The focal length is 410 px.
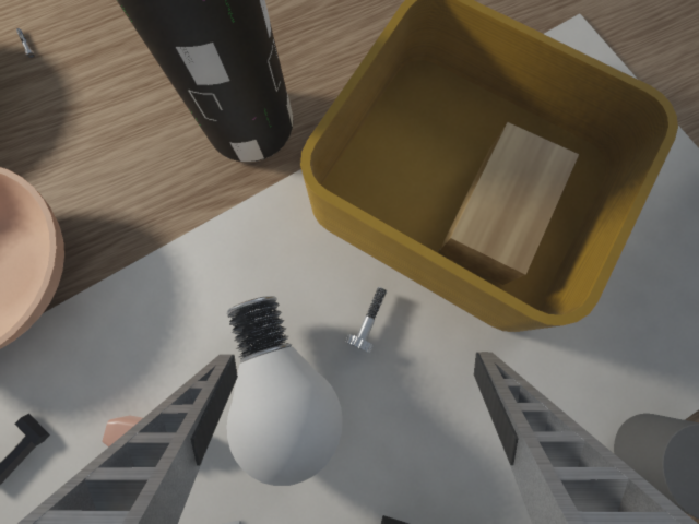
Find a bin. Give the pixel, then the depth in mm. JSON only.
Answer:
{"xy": [443, 135], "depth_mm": 245}

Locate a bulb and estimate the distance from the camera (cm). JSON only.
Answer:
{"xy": [277, 402], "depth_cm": 16.7}

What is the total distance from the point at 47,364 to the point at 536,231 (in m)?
0.265

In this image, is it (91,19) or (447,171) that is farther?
(91,19)

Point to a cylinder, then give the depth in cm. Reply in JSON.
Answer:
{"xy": [663, 456], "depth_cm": 17.7}

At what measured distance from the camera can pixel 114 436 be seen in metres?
0.198

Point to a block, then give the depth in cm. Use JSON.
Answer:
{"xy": [509, 205], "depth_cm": 20.3}

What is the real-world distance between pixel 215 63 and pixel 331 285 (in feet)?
0.398

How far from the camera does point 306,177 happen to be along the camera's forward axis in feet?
0.615

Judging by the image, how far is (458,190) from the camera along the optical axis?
0.237 meters

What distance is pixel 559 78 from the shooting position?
0.709 feet

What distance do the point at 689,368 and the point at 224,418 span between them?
248 millimetres

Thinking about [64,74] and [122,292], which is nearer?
[122,292]

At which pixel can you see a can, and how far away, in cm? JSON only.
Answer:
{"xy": [221, 70], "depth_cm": 16.6}

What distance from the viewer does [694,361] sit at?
218 mm

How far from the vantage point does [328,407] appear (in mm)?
175

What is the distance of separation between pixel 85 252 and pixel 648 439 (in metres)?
0.308

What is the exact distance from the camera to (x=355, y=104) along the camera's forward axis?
21.3 centimetres

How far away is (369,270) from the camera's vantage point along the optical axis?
230mm

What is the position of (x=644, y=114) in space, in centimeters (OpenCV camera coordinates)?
(14.9, -7.5, 20.5)

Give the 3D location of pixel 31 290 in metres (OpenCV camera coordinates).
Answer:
(-0.175, 0.016, 0.224)

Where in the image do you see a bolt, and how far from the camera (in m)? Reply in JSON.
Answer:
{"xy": [367, 323], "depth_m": 0.213}

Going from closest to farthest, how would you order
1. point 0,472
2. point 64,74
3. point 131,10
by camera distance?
point 131,10, point 0,472, point 64,74
